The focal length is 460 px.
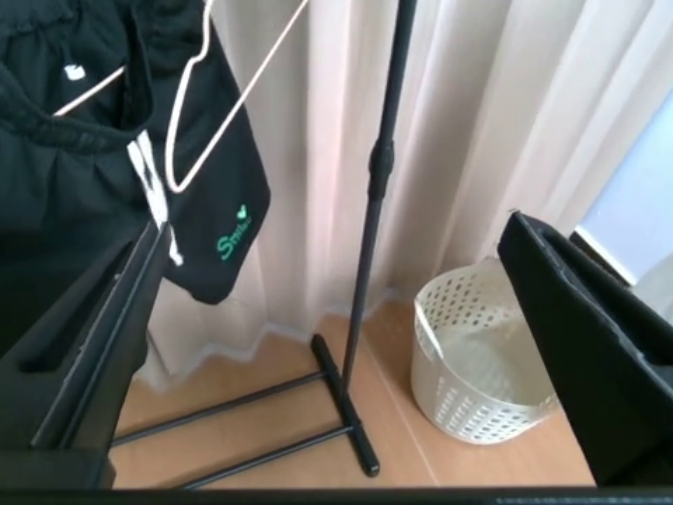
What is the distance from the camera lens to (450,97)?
933mm

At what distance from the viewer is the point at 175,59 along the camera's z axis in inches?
20.27

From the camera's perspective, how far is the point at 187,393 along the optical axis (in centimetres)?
124.8

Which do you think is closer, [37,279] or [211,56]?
[37,279]

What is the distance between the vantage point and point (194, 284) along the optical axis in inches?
27.07

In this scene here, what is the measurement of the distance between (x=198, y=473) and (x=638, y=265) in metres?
1.413

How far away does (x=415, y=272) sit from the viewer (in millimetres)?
1421

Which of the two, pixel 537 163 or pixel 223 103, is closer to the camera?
pixel 223 103

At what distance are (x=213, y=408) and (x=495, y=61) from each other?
105.5 cm

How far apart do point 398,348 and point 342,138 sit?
70.6cm

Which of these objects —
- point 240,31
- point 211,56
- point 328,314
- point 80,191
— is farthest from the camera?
point 328,314

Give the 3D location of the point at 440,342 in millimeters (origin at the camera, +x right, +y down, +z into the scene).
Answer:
(301, 263, 1368)

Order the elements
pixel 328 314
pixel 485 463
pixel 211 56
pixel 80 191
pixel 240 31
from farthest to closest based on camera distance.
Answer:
pixel 328 314
pixel 485 463
pixel 240 31
pixel 211 56
pixel 80 191

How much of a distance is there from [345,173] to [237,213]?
14.63 inches

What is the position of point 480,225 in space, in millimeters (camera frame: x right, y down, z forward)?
(406, -79, 1345)

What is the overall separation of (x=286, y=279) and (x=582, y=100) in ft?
2.646

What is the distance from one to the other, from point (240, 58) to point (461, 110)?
47.6cm

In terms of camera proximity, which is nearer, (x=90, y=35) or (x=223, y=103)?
(x=90, y=35)

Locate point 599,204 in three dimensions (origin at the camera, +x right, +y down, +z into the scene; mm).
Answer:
(840, -156, 1540)

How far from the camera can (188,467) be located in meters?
1.122

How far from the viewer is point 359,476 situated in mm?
1144

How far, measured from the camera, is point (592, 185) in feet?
4.558

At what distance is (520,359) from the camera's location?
1.317m
